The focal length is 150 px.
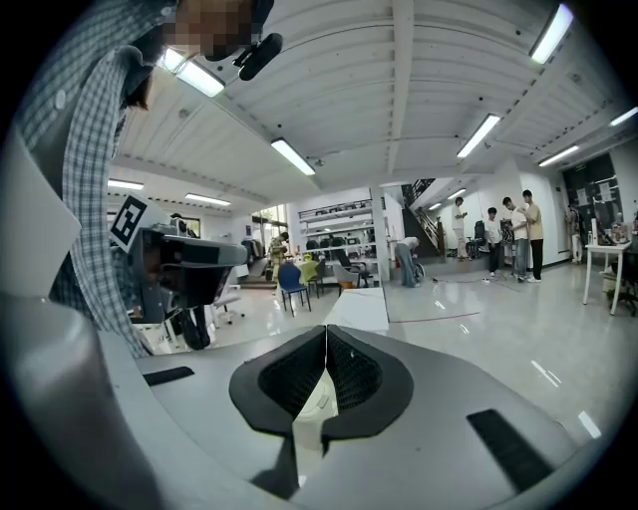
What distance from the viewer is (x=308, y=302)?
2446 mm

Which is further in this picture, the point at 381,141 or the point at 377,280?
the point at 377,280

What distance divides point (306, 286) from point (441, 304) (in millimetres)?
2133

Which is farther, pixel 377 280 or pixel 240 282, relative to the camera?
pixel 240 282

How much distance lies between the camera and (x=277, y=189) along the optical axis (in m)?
3.991

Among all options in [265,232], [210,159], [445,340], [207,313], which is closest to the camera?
[445,340]

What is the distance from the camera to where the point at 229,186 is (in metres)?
3.223

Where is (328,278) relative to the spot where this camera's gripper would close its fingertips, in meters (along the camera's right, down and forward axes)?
(0.041, 0.572, 3.848)

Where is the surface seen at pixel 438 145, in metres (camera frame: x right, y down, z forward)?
(2.275, -2.243, 2.264)

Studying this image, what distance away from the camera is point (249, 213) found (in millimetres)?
4852

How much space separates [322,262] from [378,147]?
2620mm

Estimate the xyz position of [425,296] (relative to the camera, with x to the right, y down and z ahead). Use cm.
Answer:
(169.1, 71.7, 229.3)

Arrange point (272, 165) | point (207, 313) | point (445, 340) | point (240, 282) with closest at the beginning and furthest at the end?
point (445, 340) < point (207, 313) < point (272, 165) < point (240, 282)

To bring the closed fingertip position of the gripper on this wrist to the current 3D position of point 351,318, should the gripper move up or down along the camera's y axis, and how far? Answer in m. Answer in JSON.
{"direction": "down", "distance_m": 0.464}

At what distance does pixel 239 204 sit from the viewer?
4502mm

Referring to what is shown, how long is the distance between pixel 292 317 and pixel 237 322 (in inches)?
36.12

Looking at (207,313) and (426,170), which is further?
(426,170)

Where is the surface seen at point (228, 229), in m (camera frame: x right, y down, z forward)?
(-3.529, -0.909, 4.807)

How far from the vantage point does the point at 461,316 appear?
1433 millimetres

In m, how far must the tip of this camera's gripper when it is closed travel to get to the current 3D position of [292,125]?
2.642

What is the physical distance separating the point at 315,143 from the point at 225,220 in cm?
429.1

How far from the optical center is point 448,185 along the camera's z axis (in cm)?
394.1

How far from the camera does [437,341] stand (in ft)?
3.829

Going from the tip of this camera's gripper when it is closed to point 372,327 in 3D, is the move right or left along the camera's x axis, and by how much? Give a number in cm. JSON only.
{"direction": "right", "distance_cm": 32.7}

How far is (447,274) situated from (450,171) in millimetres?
2726

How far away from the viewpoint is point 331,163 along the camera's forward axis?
120.70 inches

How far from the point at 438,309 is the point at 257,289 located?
4471 mm
